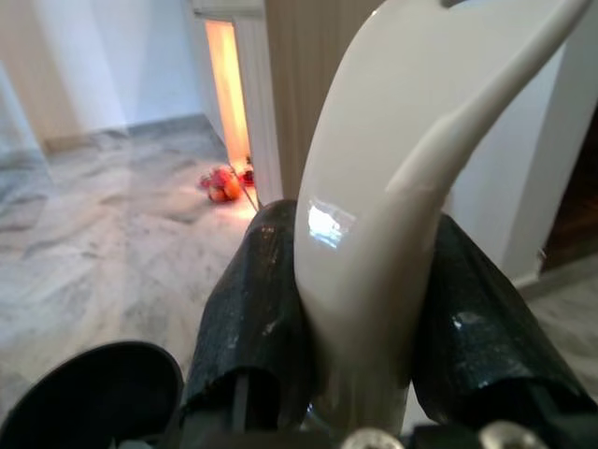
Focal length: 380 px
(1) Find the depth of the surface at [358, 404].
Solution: 64 mm
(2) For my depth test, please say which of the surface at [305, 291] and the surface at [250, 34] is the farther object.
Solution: The surface at [250, 34]
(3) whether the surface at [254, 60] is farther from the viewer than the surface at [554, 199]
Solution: Yes
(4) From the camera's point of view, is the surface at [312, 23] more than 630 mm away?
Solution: Yes
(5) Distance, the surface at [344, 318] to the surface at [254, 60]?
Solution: 1180 mm
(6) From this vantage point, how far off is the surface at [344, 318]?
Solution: 58 mm
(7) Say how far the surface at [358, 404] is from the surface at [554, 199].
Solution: 1041 mm
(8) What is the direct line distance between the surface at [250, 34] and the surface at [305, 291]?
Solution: 1183 mm
